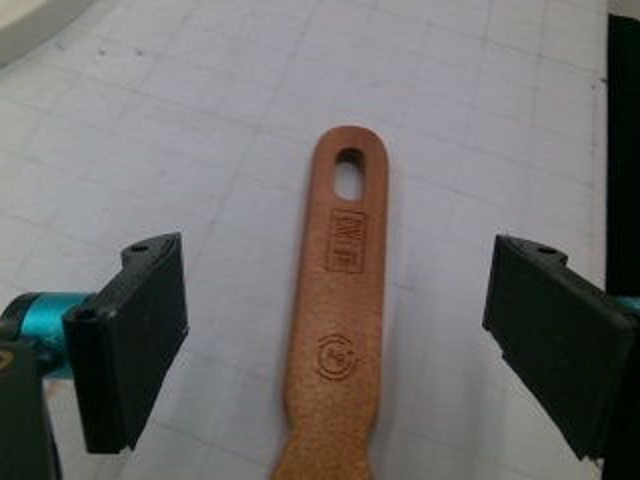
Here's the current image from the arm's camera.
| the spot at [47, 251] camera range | 12cm |
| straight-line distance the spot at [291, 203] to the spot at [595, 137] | 12cm |
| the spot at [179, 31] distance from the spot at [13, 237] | 10cm |
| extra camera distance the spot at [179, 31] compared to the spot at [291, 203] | 3cm |
